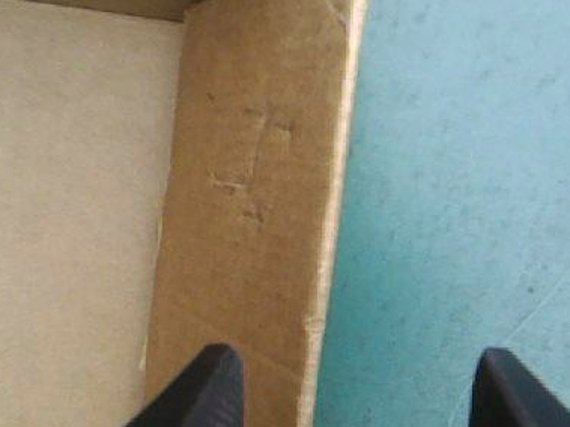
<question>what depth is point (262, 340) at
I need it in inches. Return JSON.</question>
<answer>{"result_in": 6.9}</answer>
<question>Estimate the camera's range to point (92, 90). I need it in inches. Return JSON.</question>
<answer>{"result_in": 10.4}</answer>
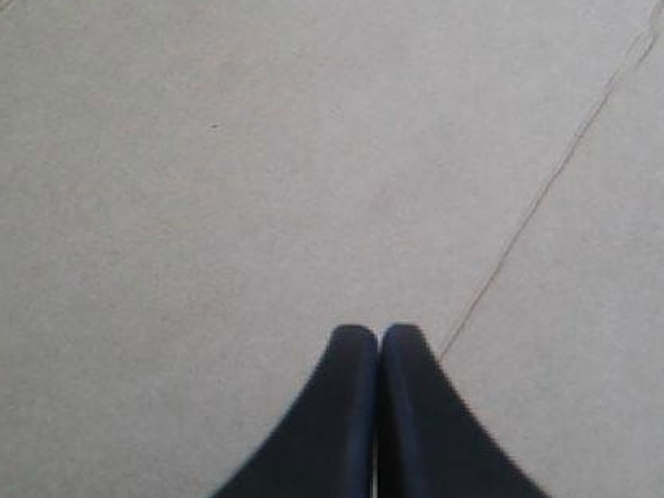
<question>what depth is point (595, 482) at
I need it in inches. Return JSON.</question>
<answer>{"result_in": 8.2}</answer>
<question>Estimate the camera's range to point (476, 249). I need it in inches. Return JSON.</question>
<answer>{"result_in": 9.3}</answer>
